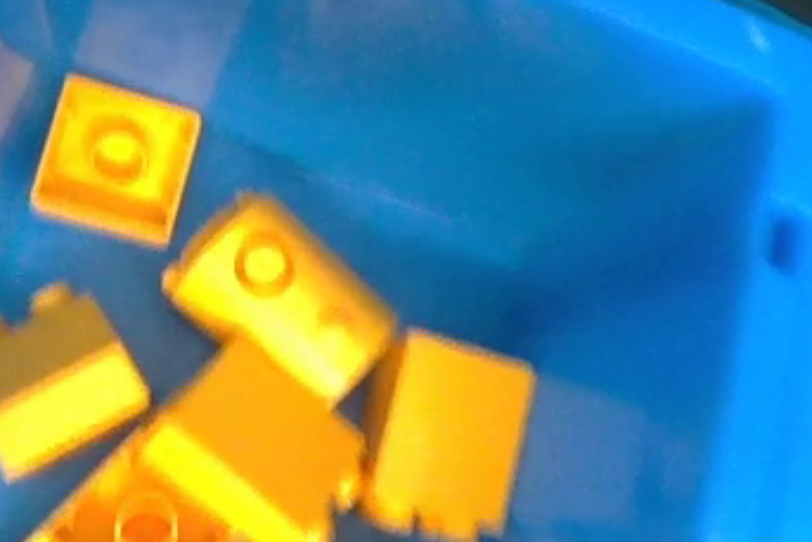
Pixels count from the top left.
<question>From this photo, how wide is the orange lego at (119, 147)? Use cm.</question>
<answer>3.2 cm or so.</answer>
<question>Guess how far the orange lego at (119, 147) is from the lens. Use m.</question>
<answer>Around 0.217 m.</answer>
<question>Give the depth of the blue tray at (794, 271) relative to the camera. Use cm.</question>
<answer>About 15.1 cm from the camera.</answer>
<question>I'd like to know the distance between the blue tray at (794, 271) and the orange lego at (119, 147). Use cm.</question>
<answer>Straight line: 15.3 cm.</answer>
